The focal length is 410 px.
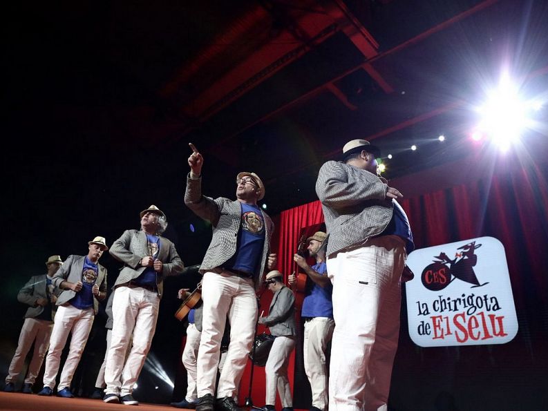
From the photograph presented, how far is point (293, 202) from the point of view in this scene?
7.65 meters

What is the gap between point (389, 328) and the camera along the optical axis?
1.99m

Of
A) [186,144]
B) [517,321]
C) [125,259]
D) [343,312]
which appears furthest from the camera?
[186,144]

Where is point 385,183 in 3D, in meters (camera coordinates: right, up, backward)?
(0.63, 0.12, -2.33)

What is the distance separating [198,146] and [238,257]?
15.0 ft

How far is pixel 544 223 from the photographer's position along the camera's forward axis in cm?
498

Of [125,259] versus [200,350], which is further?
[125,259]

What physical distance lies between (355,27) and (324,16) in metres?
0.51

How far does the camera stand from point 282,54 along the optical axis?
19.3 ft

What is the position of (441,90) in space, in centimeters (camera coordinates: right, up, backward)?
(222, 152, -547)

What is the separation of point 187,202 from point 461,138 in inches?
170

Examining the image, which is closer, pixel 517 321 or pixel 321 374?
pixel 321 374

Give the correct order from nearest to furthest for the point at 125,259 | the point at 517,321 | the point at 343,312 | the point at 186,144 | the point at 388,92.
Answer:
1. the point at 343,312
2. the point at 125,259
3. the point at 517,321
4. the point at 388,92
5. the point at 186,144

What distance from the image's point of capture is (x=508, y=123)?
5565 mm

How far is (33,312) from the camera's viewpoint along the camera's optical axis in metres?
5.66

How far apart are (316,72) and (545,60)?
106 inches

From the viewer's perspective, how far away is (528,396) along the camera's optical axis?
4.40 m

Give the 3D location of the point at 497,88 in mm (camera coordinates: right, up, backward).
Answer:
(2893, 1519, -5373)

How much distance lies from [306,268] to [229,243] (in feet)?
4.19

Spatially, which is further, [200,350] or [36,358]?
[36,358]

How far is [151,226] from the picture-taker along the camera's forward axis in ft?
13.8

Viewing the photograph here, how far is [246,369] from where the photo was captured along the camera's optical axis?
22.9ft

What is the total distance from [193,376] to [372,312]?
3.45 metres
